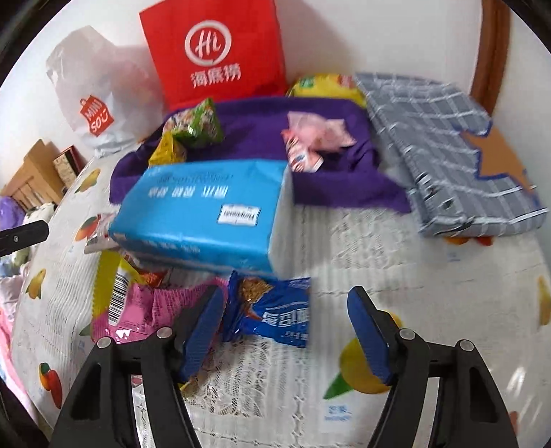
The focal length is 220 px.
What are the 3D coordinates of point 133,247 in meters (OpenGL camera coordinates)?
(-0.128, -0.020, -0.170)

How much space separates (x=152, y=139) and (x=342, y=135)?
0.30 meters

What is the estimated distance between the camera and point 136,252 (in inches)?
7.00

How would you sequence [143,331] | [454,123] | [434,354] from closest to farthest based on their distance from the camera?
[434,354] → [143,331] → [454,123]

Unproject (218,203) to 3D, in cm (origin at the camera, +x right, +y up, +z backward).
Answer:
(-4.0, 1.4, -15.2)

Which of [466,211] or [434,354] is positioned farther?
[466,211]

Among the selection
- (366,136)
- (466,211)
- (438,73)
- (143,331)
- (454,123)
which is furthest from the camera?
(438,73)

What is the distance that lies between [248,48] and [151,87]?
0.742 ft

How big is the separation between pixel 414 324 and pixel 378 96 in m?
0.28

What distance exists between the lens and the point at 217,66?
29.4 centimetres

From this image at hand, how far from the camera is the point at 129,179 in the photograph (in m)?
0.24

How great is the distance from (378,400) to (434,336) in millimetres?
67

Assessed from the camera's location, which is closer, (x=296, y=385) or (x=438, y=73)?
(x=296, y=385)

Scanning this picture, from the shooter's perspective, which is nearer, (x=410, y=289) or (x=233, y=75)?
(x=410, y=289)

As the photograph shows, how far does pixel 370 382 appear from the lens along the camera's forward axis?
11.3 cm

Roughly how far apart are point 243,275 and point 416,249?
0.506 ft

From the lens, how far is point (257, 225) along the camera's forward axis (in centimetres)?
14.0

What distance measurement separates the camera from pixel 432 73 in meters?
0.31

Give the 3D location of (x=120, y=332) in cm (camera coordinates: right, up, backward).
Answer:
(-9.5, -6.4, -9.8)

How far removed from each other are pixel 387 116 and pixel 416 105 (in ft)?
0.46

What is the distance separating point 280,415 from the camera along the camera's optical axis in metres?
0.11

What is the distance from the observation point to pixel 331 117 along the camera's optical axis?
30.4 cm

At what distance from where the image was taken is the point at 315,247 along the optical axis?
7.45 inches
